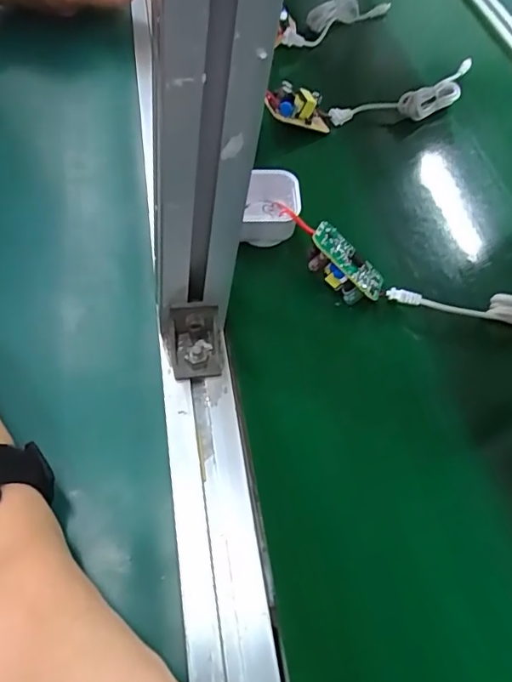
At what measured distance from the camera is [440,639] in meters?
0.369

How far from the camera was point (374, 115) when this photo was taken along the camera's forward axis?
501mm

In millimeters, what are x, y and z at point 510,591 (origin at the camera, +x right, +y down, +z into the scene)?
(185, 182, 375)

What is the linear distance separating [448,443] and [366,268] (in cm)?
14.6

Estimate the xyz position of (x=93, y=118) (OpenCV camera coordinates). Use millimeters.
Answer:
(-131, -180, 417)

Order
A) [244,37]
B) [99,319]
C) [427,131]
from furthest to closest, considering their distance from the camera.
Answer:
1. [427,131]
2. [99,319]
3. [244,37]

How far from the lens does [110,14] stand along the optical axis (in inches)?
20.10

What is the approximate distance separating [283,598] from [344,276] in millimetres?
235

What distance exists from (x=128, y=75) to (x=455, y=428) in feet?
1.312

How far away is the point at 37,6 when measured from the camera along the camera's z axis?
1.579 feet

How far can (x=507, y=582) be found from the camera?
1.235 feet

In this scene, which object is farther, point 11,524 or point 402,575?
point 402,575

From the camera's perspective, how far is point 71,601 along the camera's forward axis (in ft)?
0.601

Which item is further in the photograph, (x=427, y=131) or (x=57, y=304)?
(x=427, y=131)

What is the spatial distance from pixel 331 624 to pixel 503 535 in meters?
0.144

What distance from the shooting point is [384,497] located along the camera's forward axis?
0.385m

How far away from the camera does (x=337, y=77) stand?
0.639 m

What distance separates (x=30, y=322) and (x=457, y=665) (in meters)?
0.372

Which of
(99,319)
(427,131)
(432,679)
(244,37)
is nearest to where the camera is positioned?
(244,37)

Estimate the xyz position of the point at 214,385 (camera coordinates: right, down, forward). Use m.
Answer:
(-0.024, 0.026, 0.304)

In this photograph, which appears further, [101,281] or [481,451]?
[481,451]

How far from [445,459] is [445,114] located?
351 mm

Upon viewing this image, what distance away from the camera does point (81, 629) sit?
17.5 cm
